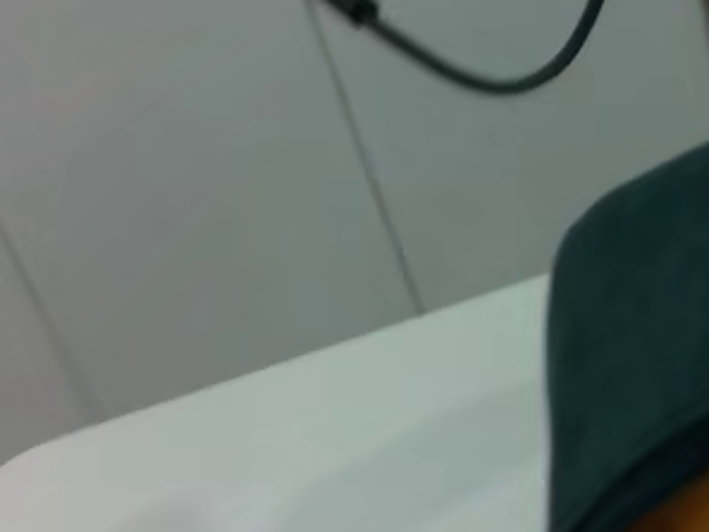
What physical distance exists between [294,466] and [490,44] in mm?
825

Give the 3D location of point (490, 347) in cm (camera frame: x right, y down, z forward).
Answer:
(6.0, 3.6, 63.5)

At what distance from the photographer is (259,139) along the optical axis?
1429 millimetres

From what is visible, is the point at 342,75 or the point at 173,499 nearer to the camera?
the point at 173,499

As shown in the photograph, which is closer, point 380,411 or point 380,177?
point 380,411

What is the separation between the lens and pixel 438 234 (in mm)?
1456

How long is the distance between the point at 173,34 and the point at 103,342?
34.7 cm

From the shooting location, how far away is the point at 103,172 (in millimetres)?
1457

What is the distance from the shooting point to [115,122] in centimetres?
143.1

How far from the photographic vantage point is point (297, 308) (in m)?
1.51

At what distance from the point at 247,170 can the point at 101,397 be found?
310 mm

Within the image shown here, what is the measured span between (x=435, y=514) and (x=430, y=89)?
2.893 feet

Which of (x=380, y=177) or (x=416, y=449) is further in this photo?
(x=380, y=177)

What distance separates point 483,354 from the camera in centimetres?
63.0

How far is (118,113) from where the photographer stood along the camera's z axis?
1426 millimetres

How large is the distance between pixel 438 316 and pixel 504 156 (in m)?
0.75

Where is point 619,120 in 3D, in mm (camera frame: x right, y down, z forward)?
(254, -141, 1374)

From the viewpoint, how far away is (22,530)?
0.60m

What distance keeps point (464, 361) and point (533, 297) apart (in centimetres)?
5.7

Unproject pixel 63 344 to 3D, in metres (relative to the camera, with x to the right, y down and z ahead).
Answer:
(-0.297, 0.082, 1.547)

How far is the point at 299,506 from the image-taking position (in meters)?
0.56
